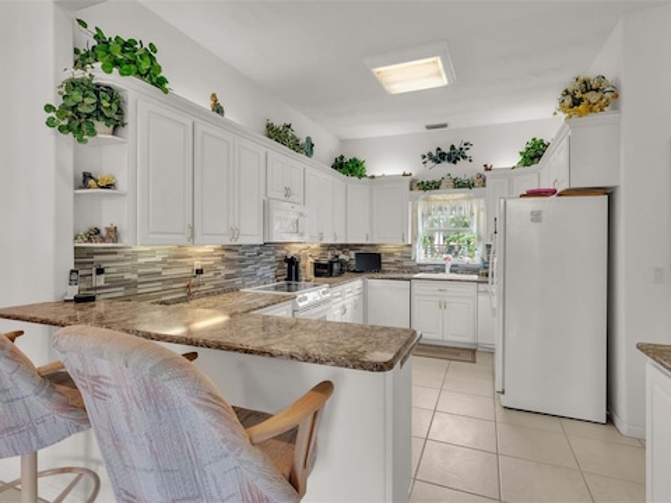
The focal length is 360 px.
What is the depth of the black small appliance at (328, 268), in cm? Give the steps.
Edges: (313, 269), (343, 267)
True size: about 39.6 cm
Apparent size = sqrt((343 - 313)^2 + (269 - 267)^2) = 30 px
Depth = focal length * true size / apparent size = 360 * 39.6 / 30 = 475.2 cm
